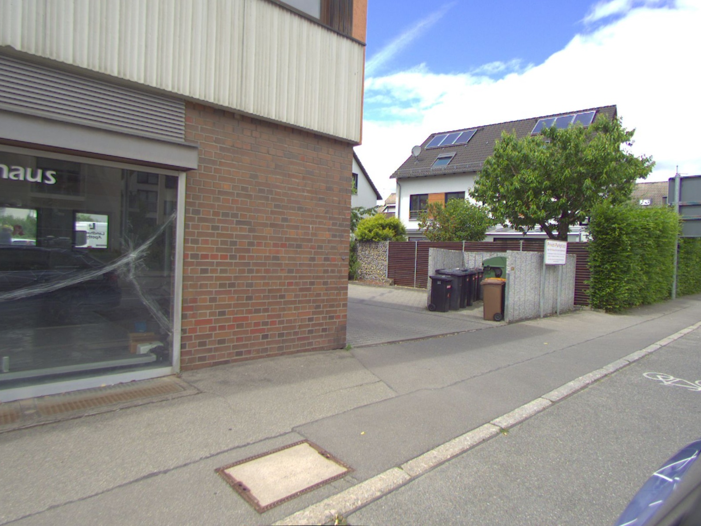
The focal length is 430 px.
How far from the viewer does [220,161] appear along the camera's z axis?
201 inches

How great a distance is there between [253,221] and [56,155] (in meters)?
2.22

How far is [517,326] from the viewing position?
9.56 m

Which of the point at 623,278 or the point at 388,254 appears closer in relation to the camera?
the point at 623,278

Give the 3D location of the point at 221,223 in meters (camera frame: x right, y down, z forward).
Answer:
(-1.55, -0.46, 5.13)

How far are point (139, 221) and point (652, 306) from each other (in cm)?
1526

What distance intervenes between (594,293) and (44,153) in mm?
13456

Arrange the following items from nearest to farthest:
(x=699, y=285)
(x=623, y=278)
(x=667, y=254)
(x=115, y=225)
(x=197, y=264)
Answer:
1. (x=197, y=264)
2. (x=623, y=278)
3. (x=115, y=225)
4. (x=667, y=254)
5. (x=699, y=285)

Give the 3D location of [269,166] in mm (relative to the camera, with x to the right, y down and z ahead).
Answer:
(-1051, -1200, 5543)

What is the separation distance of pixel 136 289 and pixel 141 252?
1.27ft

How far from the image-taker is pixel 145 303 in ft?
15.2

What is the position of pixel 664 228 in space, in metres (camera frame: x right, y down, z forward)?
(10.19, -1.09, 14.99)

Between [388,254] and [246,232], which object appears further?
[388,254]

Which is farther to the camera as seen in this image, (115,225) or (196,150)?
(115,225)

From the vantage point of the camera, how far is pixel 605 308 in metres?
12.8

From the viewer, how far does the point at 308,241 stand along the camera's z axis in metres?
6.03

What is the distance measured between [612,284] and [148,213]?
12493 millimetres

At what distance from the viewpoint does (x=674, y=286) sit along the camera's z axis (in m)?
17.5

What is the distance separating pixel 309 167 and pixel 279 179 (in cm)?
55

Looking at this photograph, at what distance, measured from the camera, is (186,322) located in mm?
4898

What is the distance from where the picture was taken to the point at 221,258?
16.9ft

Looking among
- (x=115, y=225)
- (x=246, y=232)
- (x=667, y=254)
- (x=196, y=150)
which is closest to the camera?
(x=196, y=150)

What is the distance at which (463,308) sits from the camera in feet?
39.0
